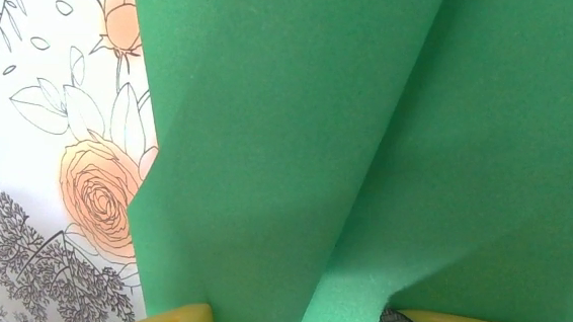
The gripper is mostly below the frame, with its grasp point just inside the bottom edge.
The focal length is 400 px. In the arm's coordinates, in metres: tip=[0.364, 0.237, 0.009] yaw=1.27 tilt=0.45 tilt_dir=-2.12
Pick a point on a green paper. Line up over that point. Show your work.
Green paper: pixel (284, 39)
Where the gripper would land: (309, 319)
Offset right in the picture ≈ -0.003 m
Offset up in the picture ≈ 0.063 m
Picture right, in the arm's axes = (cos(yaw), sin(yaw)) = (cos(1.27), sin(1.27)) = (0.296, 0.955)
Picture up, in the arm's axes = (-sin(yaw), cos(yaw)) = (-0.955, 0.296)
Move = offset right × picture right + offset up × picture up = -0.003 × (0.296, 0.955) + 0.063 × (-0.955, 0.296) = (-0.061, 0.016) m
Target = tip + move = (0.364, 0.237) + (-0.061, 0.016) = (0.303, 0.253) m
Length of the move = √((-0.061)² + 0.016²) = 0.063 m
Lined up before moving (within 0.02 m)? 0.063 ≥ 0.02, so no
